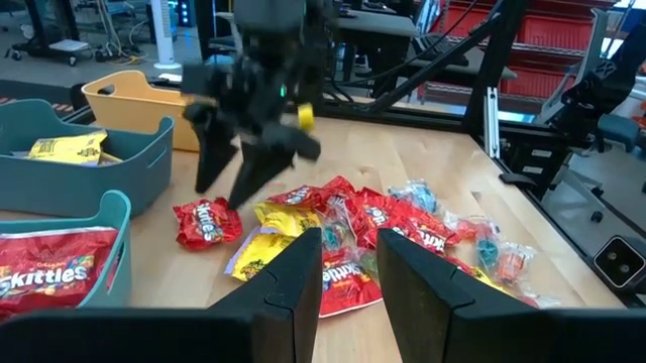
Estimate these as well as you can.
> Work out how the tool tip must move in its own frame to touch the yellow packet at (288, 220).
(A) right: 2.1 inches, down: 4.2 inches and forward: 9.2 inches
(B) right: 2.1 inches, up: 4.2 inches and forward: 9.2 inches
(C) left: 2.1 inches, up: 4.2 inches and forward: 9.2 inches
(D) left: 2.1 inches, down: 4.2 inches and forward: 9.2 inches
(D) left: 2.1 inches, down: 4.2 inches and forward: 9.2 inches
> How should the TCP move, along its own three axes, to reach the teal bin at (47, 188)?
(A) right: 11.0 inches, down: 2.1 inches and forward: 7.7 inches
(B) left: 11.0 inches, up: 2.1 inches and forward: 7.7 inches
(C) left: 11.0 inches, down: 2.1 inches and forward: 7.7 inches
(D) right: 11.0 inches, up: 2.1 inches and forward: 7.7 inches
(C) left: 11.0 inches, down: 2.1 inches and forward: 7.7 inches
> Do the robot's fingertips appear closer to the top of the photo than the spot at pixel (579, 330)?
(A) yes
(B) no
(A) yes
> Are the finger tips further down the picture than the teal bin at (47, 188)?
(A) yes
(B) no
(A) yes
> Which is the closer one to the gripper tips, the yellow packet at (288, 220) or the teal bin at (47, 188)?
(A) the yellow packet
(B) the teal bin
(A) the yellow packet
